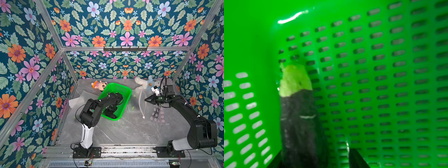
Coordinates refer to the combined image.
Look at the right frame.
For the eggplant located at x=300, y=122 versus the green basket located at x=391, y=76, the item nearer the tool tip is the eggplant.
